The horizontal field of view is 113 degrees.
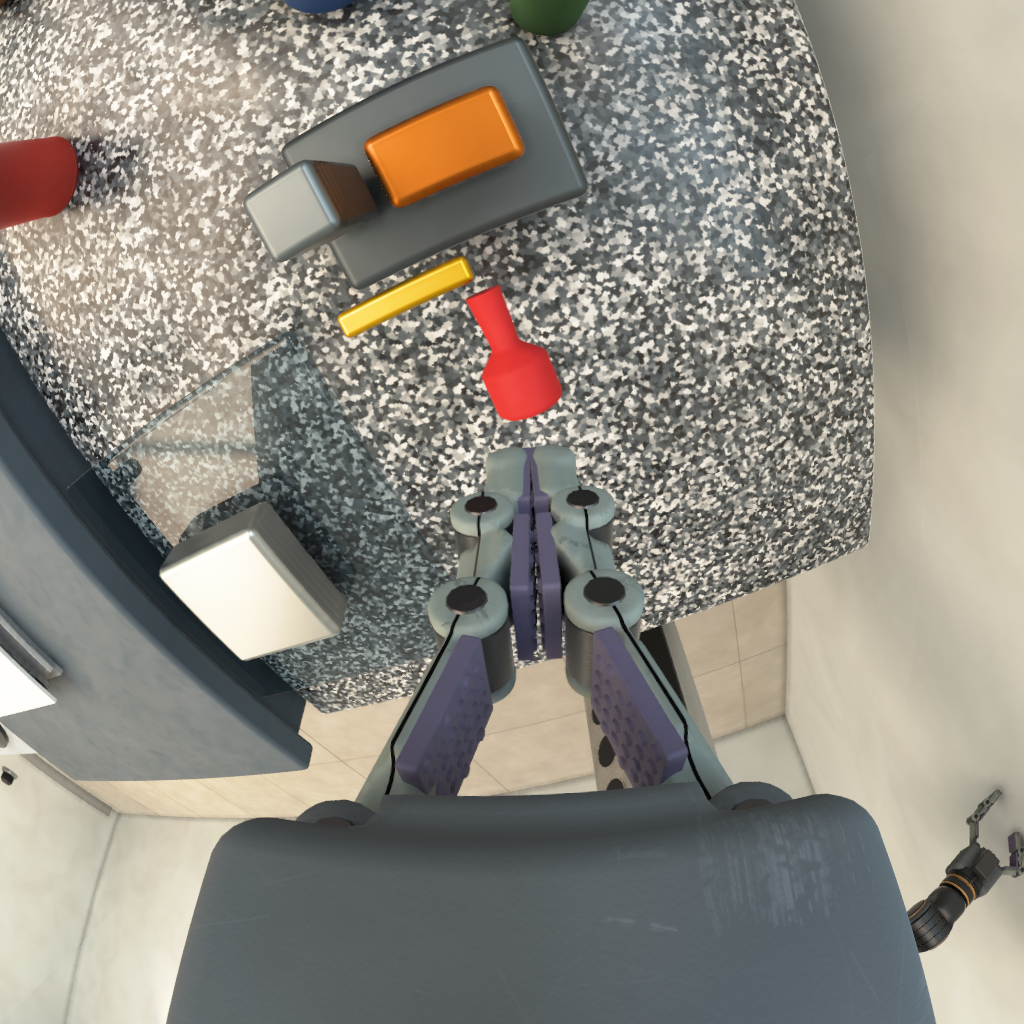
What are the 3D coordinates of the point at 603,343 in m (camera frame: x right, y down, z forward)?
(0.064, -0.119, 0.350)

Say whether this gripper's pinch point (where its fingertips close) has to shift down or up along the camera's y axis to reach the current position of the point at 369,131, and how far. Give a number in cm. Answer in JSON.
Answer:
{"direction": "up", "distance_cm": 17.7}

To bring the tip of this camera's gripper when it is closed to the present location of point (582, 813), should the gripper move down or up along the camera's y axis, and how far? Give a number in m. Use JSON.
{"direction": "down", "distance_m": 0.033}

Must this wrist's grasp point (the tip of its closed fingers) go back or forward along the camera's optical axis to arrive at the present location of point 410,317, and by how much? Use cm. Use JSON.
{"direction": "forward", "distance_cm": 19.5}

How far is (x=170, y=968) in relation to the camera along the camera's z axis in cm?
186.5

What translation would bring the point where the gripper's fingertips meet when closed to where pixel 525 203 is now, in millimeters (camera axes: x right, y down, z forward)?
(1, -146, 77)

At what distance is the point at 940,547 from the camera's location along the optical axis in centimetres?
59.6

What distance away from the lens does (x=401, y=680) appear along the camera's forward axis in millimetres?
566

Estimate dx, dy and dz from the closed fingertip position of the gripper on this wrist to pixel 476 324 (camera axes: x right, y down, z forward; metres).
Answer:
(-0.030, -0.128, 0.200)

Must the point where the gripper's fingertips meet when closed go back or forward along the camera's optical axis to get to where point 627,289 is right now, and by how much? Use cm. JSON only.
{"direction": "forward", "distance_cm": 18.7}

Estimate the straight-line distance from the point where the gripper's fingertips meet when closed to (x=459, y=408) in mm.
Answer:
252

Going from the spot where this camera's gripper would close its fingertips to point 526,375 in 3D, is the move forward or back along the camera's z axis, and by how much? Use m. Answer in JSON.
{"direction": "forward", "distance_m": 0.064}

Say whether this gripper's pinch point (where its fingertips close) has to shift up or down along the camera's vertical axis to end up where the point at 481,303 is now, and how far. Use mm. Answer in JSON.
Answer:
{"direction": "up", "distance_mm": 82}

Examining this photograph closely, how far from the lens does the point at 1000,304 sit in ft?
1.08

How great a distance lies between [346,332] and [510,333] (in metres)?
0.07

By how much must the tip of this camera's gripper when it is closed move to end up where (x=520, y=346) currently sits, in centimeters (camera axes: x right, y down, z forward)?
(-0.2, -6.7, 6.6)

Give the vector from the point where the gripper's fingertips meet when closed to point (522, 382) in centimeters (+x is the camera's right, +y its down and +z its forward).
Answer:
(-0.2, -5.2, 6.5)

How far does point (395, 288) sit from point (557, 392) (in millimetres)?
80

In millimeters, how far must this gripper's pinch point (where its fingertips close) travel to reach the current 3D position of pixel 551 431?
259

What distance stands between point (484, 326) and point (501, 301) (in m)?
0.01
